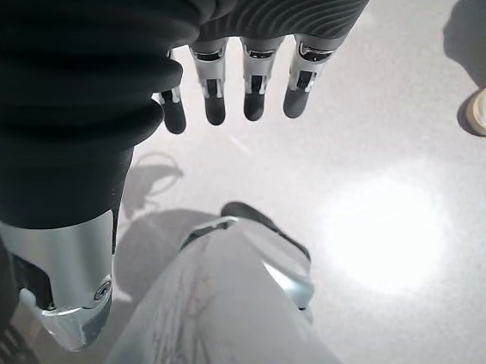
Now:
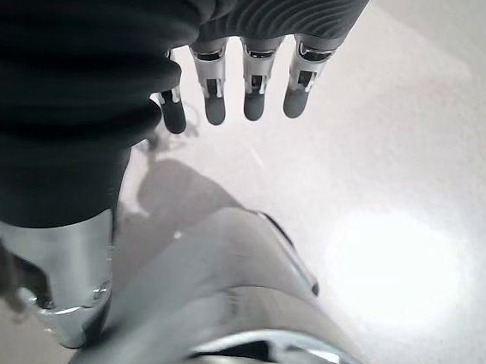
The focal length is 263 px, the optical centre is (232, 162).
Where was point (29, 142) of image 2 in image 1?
on the gripper
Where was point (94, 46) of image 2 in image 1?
on the gripper
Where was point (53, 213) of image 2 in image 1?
on the gripper
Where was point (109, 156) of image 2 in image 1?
on the gripper
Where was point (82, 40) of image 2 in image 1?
on the gripper
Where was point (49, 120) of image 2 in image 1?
on the gripper
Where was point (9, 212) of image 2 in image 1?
on the gripper
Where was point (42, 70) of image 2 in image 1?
on the gripper
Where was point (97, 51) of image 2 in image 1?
on the gripper
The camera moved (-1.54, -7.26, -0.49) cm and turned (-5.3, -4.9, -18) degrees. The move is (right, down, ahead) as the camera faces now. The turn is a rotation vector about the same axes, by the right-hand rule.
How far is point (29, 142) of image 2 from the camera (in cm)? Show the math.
Same point in image 1: it moves with the camera, so can't triangulate
Depth by eye ≈ 5.5 cm
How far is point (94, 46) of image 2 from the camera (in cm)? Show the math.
Same point in image 1: it moves with the camera, so can't triangulate
Depth by eye ≈ 5.2 cm
